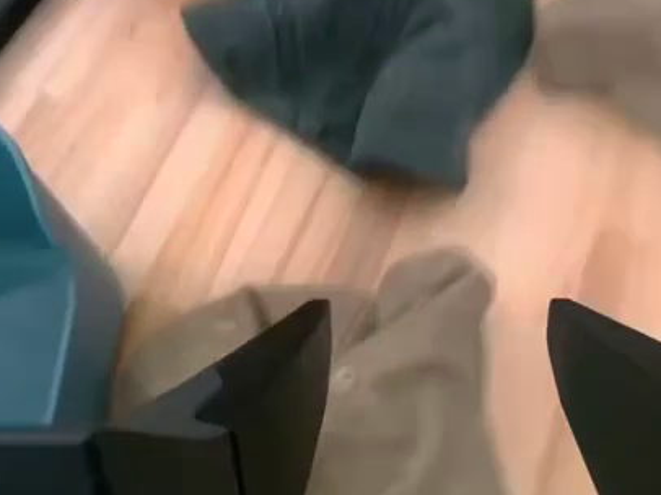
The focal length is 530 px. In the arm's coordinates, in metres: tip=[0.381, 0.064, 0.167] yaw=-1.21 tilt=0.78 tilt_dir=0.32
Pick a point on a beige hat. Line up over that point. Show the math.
Beige hat: pixel (402, 468)
Where the gripper would land: (409, 399)
Gap right in the image ≈ -0.002 m
Gap up in the image ≈ -0.026 m
Image right, in the arm's axes = (cos(yaw), sin(yaw)) = (cos(-1.21), sin(-1.21)) = (0.353, -0.936)
Image up, in the arm's axes = (-sin(yaw), cos(yaw)) = (0.936, 0.353)
Move = gap right * image right + gap up * image up = -0.002 * (0.353, -0.936) + (-0.026) * (0.936, 0.353) = (-0.025, -0.007) m
Goal = tip + move = (0.381, 0.064) + (-0.025, -0.007) = (0.356, 0.057) m
Length of the move = sqrt((-0.025)^2 + (-0.007)^2) = 0.026 m
Lined up to begin with (within 0.02 m)? 0.026 >= 0.02, so no
